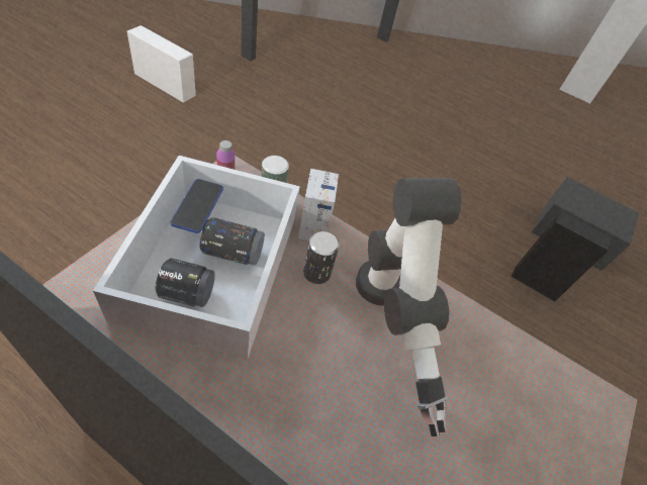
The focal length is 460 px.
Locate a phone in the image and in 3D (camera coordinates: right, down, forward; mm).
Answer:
(197,206), at (-287, -82, 1053)

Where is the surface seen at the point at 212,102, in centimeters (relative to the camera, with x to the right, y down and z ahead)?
(-63.8, -80.7, 265.7)

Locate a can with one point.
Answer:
(320,257)

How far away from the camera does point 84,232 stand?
1970 mm

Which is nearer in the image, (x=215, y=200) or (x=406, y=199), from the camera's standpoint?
(x=406, y=199)

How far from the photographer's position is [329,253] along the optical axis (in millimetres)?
991

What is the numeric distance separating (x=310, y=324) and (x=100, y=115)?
79.72 inches

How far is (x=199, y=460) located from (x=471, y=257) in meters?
1.921

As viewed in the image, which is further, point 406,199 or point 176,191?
point 176,191

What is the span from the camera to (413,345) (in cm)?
83.5

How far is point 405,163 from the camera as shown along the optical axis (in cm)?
258.5

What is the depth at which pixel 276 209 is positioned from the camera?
3.815ft

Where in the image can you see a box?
(318, 203)

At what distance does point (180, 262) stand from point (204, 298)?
3.60 inches

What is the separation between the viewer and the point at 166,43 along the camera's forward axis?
8.151ft

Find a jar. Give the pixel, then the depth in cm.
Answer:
(185, 283), 93.4 cm

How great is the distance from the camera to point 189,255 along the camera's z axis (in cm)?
107.5

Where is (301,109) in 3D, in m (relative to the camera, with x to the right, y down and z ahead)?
(-0.129, -0.791, 2.745)

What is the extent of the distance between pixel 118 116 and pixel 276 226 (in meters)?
1.736

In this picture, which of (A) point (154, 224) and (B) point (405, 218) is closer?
(B) point (405, 218)

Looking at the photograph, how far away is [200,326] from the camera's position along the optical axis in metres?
0.876
